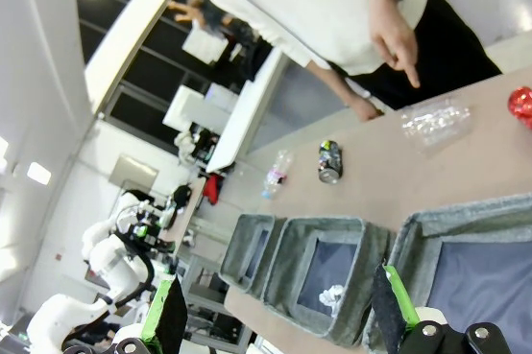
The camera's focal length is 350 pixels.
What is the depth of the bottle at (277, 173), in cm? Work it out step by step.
Actual span ≈ 17.4 cm
Edge pixels: (265, 198), (289, 152)
Span in pixels = √((289 − 265)² + (198 − 152)²) = 52 px
Distance from the camera = focal length × actual span / span in pixels = 350 × 17.4 / 52 = 117.1 cm
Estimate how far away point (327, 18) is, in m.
0.717
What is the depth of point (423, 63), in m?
0.760
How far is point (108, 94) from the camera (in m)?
5.640
